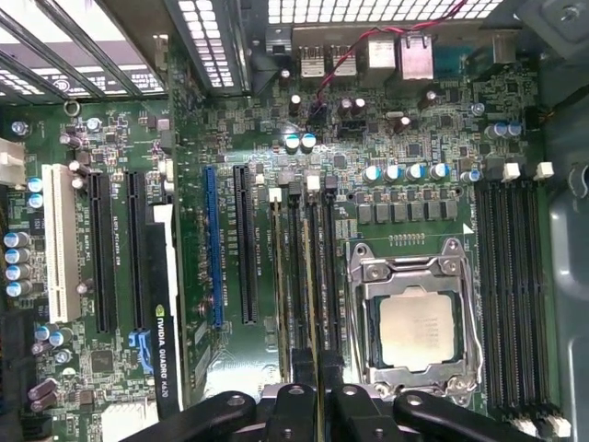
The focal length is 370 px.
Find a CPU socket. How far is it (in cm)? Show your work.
Position in the image: (416, 341)
Endpoints: (350, 326), (474, 321)
Size in the image = √((474 − 350)² + (326 − 321)²) = 124 px
Physical size ≈ 7.6 cm
Distance = focal length × physical size ÷ size in the image = 370 × 7.6 ÷ 124 = 22.7 cm
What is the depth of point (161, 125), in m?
0.211
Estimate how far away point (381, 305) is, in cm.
21.2
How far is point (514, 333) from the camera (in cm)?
22.1
